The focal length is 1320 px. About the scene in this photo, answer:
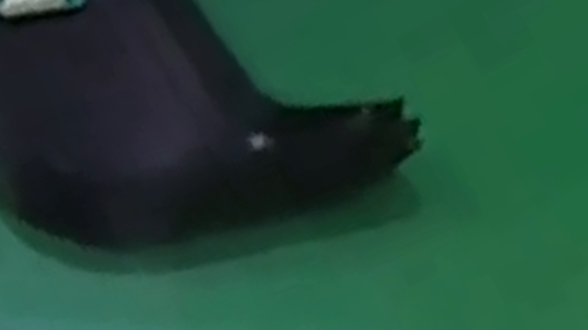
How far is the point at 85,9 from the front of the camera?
72.0cm

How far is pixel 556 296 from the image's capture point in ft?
3.398

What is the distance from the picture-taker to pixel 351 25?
1.395m

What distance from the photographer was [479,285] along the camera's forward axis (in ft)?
3.363

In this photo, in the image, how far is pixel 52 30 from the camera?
71.5 centimetres

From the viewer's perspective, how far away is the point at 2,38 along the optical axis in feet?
2.367

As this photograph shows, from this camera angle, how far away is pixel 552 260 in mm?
1028

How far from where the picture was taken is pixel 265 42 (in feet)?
4.645

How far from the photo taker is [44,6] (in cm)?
72.1
